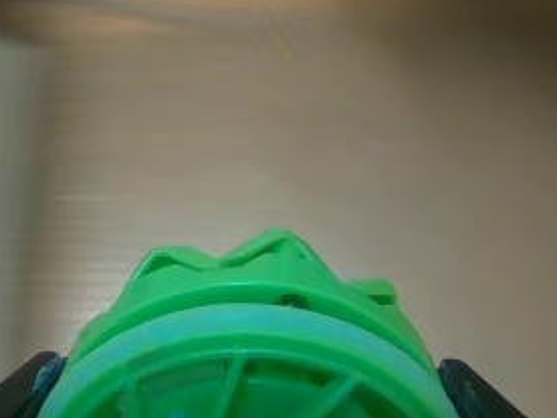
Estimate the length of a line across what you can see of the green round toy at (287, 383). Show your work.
Physical size ≈ 4.4 cm
Opposite edges: (57, 383), (438, 383)
Size in pixels = 438 − 57 = 381 px
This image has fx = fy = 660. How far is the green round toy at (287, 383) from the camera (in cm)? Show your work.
Depth = focal length × physical size / size in pixels = 660 × 4.4 / 381 = 7.6 cm
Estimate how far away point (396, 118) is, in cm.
23.9
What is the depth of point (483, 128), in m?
0.233
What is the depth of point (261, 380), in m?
0.074
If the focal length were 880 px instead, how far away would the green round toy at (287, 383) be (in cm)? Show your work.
Depth = focal length × physical size / size in pixels = 880 × 4.4 / 381 = 10.2 cm
